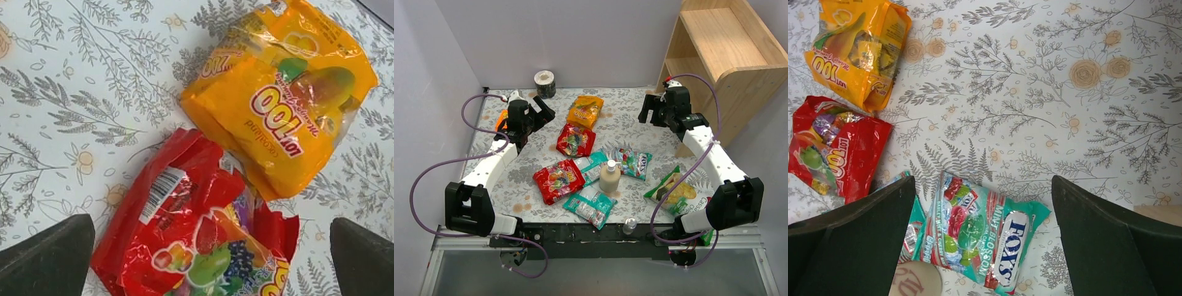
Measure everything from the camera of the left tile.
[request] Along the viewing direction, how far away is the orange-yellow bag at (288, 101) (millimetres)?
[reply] It's about 342 mm away.
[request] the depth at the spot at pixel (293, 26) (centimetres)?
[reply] Approximately 36.5 cm.
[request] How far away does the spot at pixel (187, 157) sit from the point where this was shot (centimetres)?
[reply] That's 30.6 cm.
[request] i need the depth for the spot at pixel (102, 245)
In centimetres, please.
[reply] Roughly 29.8 cm from the viewpoint.
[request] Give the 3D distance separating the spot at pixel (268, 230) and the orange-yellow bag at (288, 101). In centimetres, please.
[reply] ~10.9 cm
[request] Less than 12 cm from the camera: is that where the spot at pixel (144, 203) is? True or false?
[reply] false
